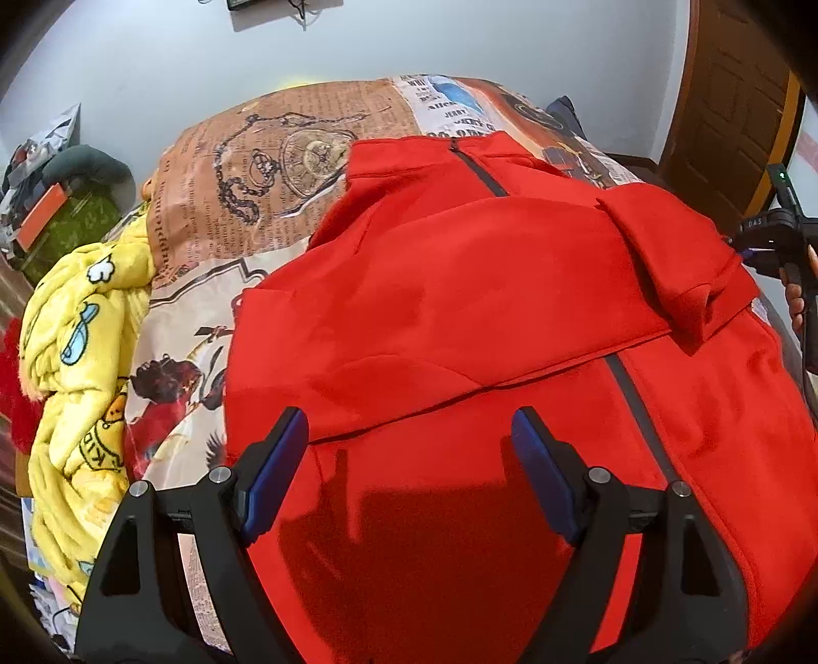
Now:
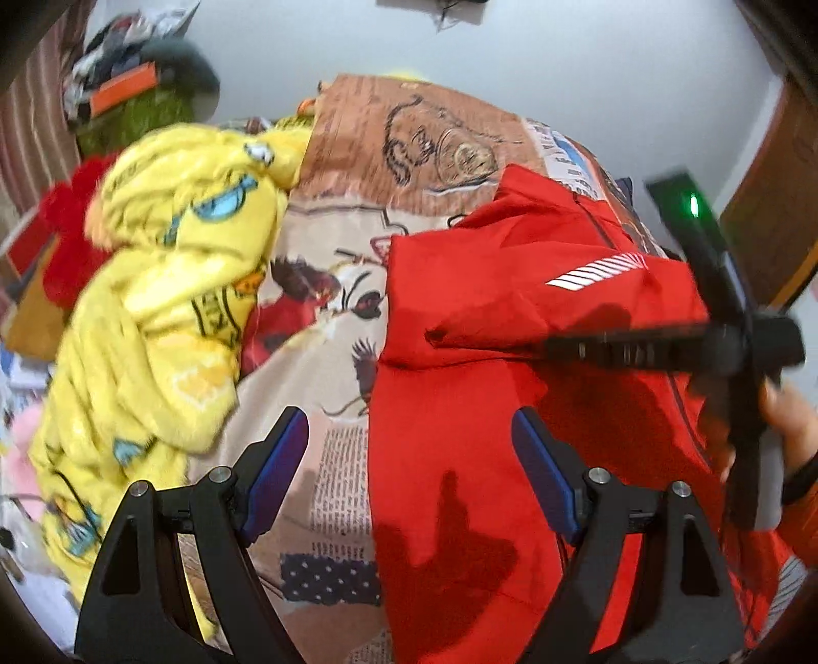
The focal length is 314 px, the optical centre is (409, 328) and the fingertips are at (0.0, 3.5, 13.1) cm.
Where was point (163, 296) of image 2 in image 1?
[65, 443]
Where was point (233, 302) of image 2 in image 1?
[103, 434]
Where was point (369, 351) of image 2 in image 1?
[220, 444]
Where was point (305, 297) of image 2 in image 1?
[176, 394]
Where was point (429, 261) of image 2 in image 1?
[270, 311]
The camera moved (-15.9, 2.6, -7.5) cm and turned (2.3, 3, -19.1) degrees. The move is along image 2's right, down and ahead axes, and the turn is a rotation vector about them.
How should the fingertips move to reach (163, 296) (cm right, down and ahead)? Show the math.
Match in image 1: (65, 443)
Lens distortion: too large to triangulate
Depth ≈ 19.3 cm
Right of the camera ≈ -19.6 cm
Down from the camera ≈ -2.6 cm
Offset = (right, down, depth) − fingertips = (-19.6, -2.6, 19.3) − (0.0, 3.5, 13.1) = (-19.6, -6.1, 6.2) cm
If I closed now, would that point be between the fingertips? no
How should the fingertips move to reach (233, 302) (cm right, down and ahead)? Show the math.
Match in image 1: (103, 434)
Lens distortion: too large to triangulate
Depth ≈ 22.3 cm
Right of the camera ≈ -14.1 cm
Down from the camera ≈ -2.2 cm
Offset = (right, down, depth) − fingertips = (-14.1, -2.2, 22.3) − (0.0, 3.5, 13.1) = (-14.1, -5.7, 9.2) cm
If I closed now, would that point be between the fingertips? no
